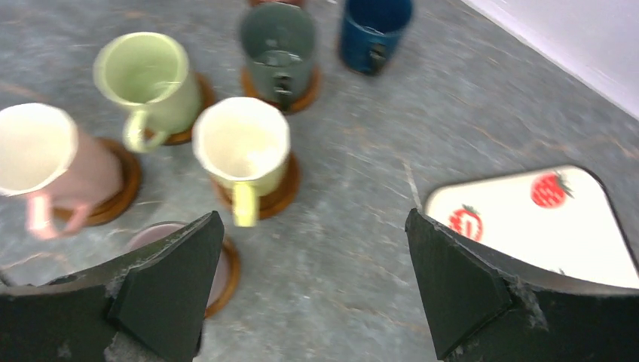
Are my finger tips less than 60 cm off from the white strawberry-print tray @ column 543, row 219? yes
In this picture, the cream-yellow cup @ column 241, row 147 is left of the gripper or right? The lateral correction needed for the cream-yellow cup @ column 241, row 147 is to the left.
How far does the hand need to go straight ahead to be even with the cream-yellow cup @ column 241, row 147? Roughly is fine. Along the tool axis, the cream-yellow cup @ column 241, row 147 sits beyond the tool tip by 13 cm.
